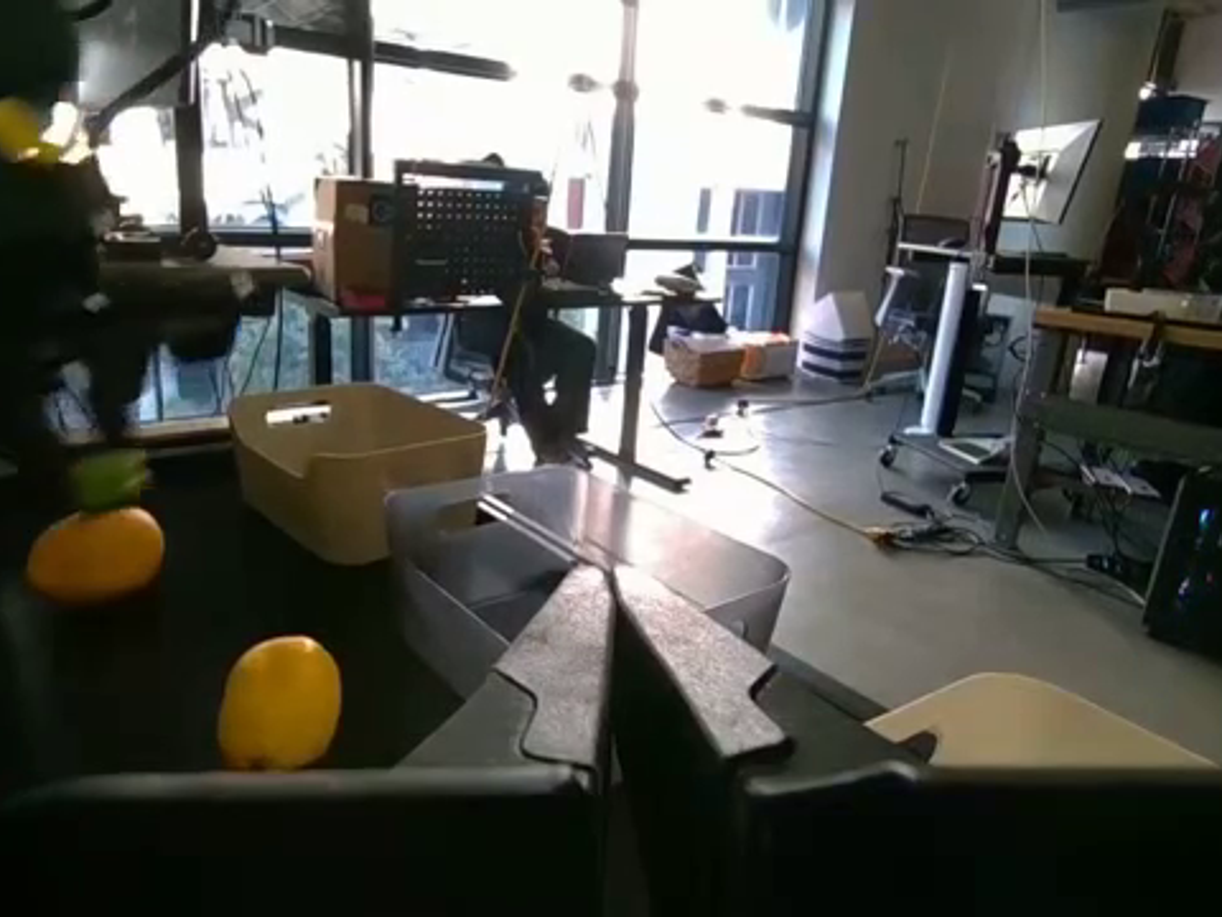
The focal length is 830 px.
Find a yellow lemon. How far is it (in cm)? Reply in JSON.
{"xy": [281, 699], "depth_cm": 34.9}
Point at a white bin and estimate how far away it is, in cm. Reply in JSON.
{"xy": [479, 574], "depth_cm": 51.4}
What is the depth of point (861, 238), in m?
4.604
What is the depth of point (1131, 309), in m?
2.184
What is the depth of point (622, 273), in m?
3.390
